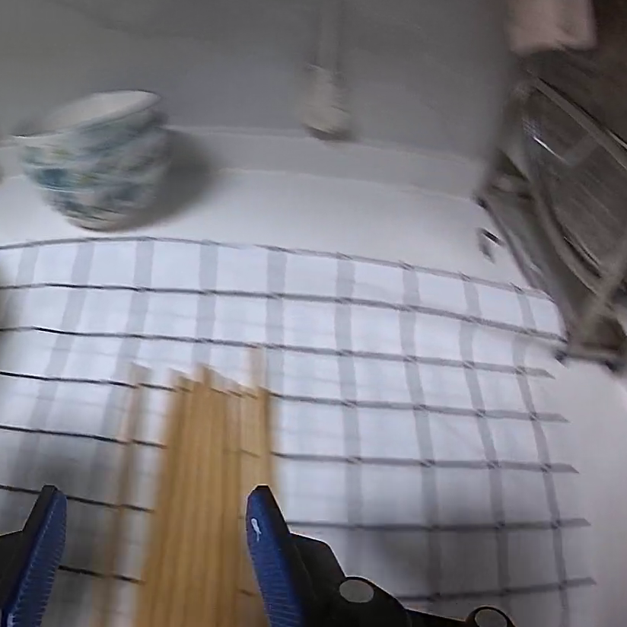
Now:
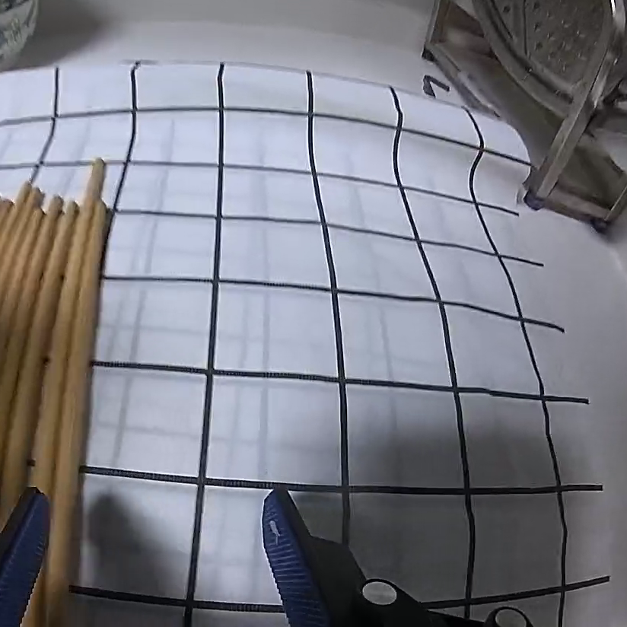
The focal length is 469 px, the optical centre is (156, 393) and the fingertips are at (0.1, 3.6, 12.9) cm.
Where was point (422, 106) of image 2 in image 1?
[490, 298]
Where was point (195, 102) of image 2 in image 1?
[320, 292]
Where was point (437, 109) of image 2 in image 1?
[499, 295]
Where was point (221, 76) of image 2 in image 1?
[339, 269]
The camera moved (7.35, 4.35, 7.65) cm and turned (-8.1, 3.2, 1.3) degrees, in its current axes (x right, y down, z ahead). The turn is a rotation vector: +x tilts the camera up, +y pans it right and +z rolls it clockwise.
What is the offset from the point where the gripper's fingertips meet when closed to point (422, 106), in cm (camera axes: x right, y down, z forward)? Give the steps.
In image 1: (490, 298)
Lens distortion: too large to triangulate
Estimated depth: about 18.3 cm
Right of the camera: about 14.0 cm
Down from the camera: about -15.1 cm
From the fingertips = (right, down, depth) - fingertips = (14.0, -15.1, 18.3) - (0.1, 3.6, 12.9) = (13.9, -18.7, 5.4) cm
Between the fingers? no
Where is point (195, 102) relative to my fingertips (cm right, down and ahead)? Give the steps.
In image 1: (320, 292)
Lens distortion: too large to triangulate
Estimated depth: about 21.4 cm
Right of the camera: about 2.1 cm
Down from the camera: about -15.4 cm
From the fingertips = (right, down, depth) - fingertips = (2.1, -15.4, 21.4) - (0.1, 3.6, 12.9) = (2.0, -19.0, 8.5) cm
Between the fingers? no
